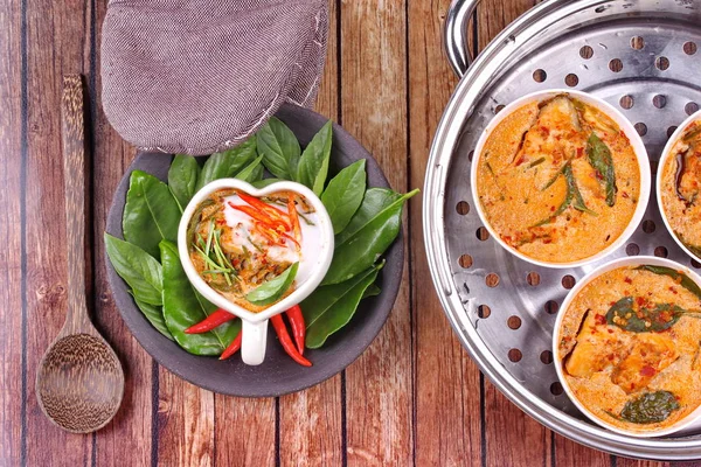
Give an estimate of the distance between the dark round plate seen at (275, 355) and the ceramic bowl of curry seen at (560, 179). 20cm
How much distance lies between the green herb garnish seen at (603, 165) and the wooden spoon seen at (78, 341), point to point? 35cm
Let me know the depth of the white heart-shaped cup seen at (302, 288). 60cm
